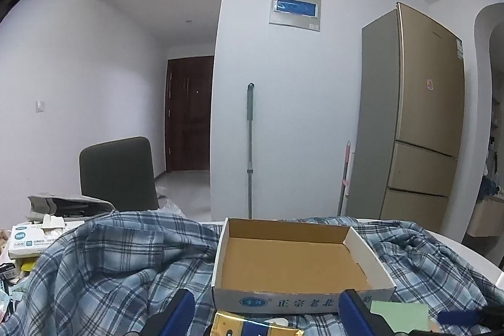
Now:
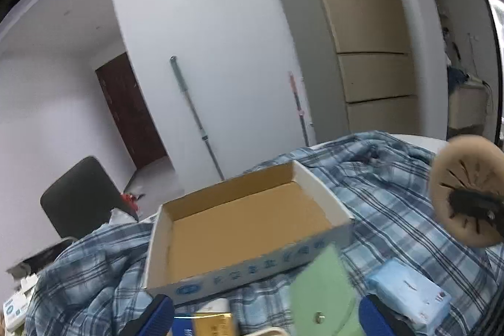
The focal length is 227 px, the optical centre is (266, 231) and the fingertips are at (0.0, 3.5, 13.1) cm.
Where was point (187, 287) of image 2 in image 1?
[253, 299]
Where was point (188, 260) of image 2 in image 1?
[244, 276]
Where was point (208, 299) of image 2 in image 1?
[265, 316]
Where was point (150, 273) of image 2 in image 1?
[217, 275]
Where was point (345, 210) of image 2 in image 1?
[390, 279]
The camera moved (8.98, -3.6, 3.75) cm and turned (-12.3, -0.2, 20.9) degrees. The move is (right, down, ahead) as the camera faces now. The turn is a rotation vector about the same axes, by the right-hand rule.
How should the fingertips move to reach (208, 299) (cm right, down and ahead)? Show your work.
In image 1: (265, 316)
Lens distortion: small
With the camera's turn undone = (265, 316) rotated by (12.3, 0.2, -20.9) degrees = (286, 260)
Parallax in x = 286 - 208 = 78 px
Pixels from centre = 286 - 266 = 20 px
Depth = (focal length * move right - pixels from centre * move ahead) / parallax = (227 * 8.98 - 20 * 3.75) / 78 = (2038.46 - 75) / 78 = 1963.46 / 78 = 25.2 cm
Right of the camera ≈ -6.8 cm
Down from the camera ≈ 7.9 cm
Offset = (right, down, depth) - fingertips = (-6.8, 7.9, 25.2) - (0.0, 3.5, 13.1) = (-6.8, 4.4, 12.1) cm
Would the fingertips close on that exact spot? no
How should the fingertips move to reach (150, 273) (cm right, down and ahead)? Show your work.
In image 1: (217, 275)
Lens distortion: too large to triangulate
Depth by eye ≈ 24.0 cm
Right of the camera ≈ -13.7 cm
Down from the camera ≈ 4.9 cm
Offset = (right, down, depth) - fingertips = (-13.7, 4.9, 24.0) - (0.0, 3.5, 13.1) = (-13.7, 1.4, 10.9) cm
Would the fingertips close on that exact spot? no
